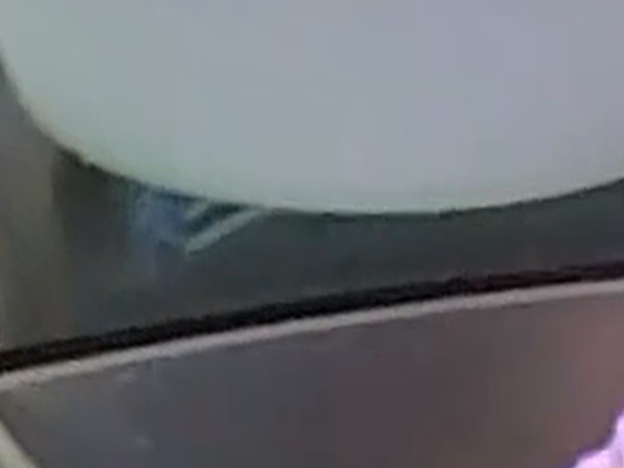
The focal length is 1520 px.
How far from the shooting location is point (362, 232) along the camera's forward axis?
0.51m

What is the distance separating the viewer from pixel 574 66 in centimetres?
52.2

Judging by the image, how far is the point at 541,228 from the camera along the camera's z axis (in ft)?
1.70

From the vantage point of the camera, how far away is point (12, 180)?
527mm

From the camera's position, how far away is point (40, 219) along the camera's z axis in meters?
0.52

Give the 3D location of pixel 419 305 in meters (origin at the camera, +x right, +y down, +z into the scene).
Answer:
(0.033, 0.022, 0.459)

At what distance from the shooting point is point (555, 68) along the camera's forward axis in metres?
0.52

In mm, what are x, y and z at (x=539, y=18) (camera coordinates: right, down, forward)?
(74, -70, 487)

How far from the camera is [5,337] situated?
0.52 meters

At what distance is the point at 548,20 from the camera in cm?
48.7

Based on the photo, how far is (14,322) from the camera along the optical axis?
52.5 centimetres
